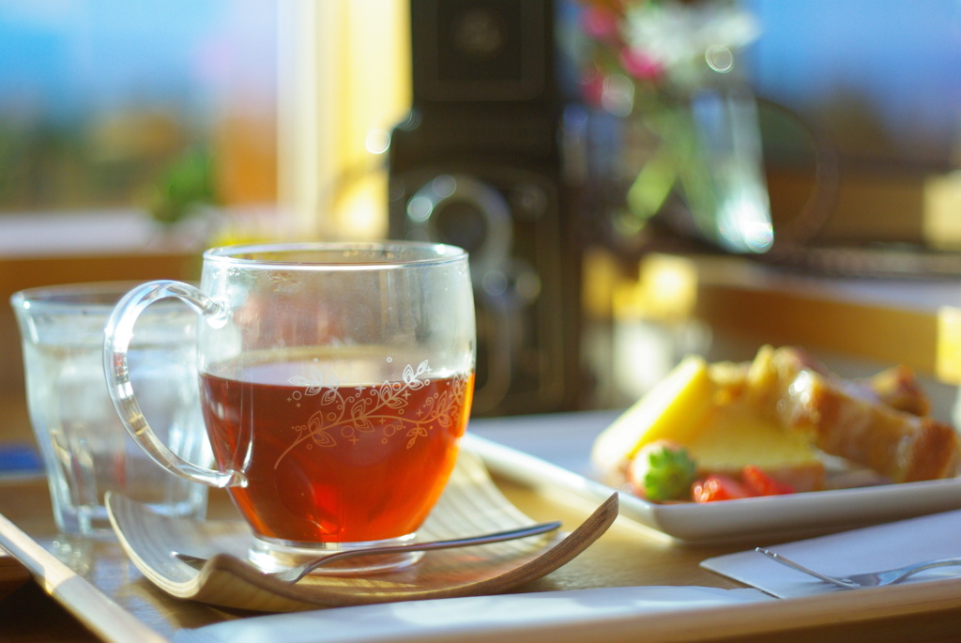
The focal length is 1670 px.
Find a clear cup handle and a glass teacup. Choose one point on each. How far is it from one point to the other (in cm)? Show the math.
Clear cup handle: pixel (125, 389), depth ≈ 51.6 cm
Glass teacup: pixel (323, 390), depth ≈ 52.0 cm
Offset in the image plane ≈ 6.1 cm
Depth offset = 52.0 − 51.6 = 0.4 cm
Total distance = √(offset in the image plane² + depth offset²) = √(6.1² + 0.4²) = 6.1 cm
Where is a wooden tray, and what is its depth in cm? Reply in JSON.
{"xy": [373, 589], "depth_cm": 50.1}
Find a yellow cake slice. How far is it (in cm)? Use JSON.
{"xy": [711, 427], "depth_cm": 64.1}
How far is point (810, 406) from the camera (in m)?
0.626
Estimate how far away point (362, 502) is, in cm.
53.2
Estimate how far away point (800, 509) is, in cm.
55.7
